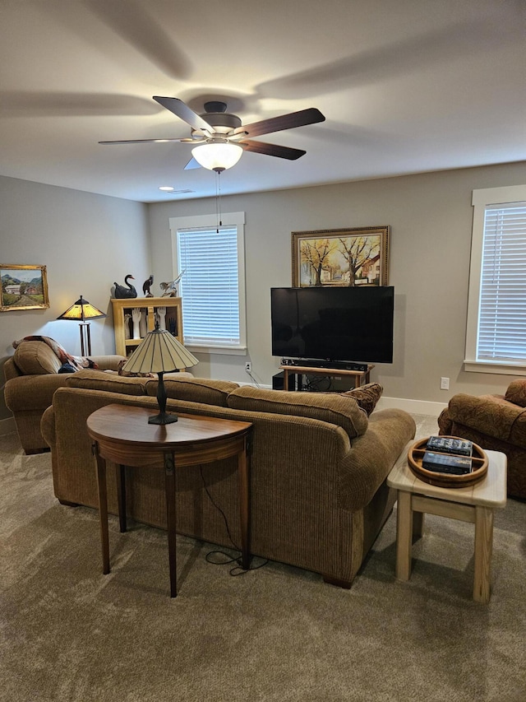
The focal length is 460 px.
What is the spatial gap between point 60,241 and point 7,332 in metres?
1.19

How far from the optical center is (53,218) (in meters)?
5.03

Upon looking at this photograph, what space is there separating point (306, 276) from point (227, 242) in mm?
1230

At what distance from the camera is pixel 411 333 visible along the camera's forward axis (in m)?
4.94

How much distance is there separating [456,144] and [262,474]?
9.91 feet

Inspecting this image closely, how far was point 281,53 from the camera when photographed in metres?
2.16

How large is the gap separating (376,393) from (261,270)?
11.6 ft

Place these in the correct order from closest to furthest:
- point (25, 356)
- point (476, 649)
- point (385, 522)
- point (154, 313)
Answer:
point (476, 649) → point (385, 522) → point (25, 356) → point (154, 313)

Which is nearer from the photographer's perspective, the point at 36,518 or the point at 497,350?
the point at 36,518

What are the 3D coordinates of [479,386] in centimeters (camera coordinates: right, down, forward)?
(219, 36, 469)

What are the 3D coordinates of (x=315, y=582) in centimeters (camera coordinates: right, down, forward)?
(25, 110, 221)

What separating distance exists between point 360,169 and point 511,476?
3032mm

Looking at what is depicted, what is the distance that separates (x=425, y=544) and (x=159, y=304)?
431 cm

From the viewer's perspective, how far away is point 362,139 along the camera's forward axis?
347 centimetres

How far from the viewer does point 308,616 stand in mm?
1982

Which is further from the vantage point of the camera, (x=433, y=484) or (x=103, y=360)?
(x=103, y=360)

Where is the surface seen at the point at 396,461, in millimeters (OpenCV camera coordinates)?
(690, 569, 2389)

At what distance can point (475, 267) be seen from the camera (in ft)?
15.0

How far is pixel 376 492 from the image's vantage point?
238 centimetres

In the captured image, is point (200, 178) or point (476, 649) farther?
point (200, 178)

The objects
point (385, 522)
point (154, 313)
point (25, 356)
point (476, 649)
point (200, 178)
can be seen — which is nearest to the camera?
point (476, 649)

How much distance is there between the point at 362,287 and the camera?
190 inches

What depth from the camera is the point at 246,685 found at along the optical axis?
65.0 inches
